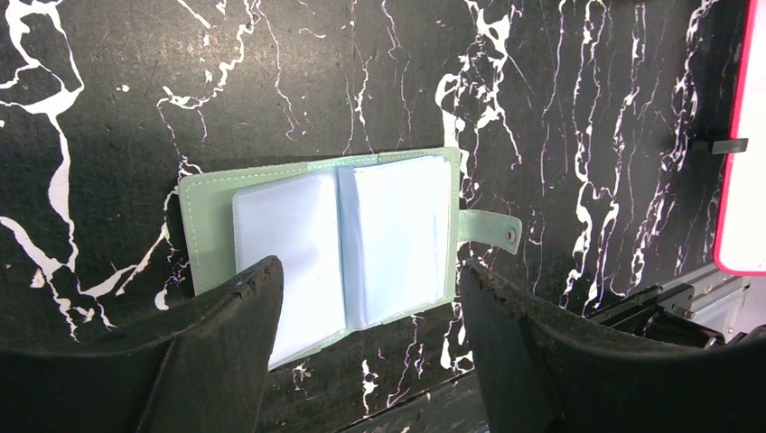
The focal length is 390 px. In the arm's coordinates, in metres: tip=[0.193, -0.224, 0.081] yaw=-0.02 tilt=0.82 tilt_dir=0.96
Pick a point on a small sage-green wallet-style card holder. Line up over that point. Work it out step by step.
Small sage-green wallet-style card holder: pixel (358, 218)
Going straight down, the gripper lands at: (312, 233)
Error right in the image ≈ 0.025 m
Error up in the image ≈ 0.005 m
Image right, in the arm's axes = (cos(yaw), sin(yaw)) = (cos(-0.02), sin(-0.02)) = (1.000, -0.020)
Image up, in the arm's axes = (-sin(yaw), cos(yaw)) = (0.020, 1.000)
Move = error right * image right + error up * image up = 0.025 * (1.000, -0.020) + 0.005 * (0.020, 1.000) = (0.025, 0.005) m
Goal = tip + move = (0.193, -0.224) + (0.025, 0.005) = (0.218, -0.219) m
Distance to move = sqrt(0.025^2 + 0.005^2) = 0.025 m
Already lined up (within 0.02 m)? 0.025 >= 0.02, so no
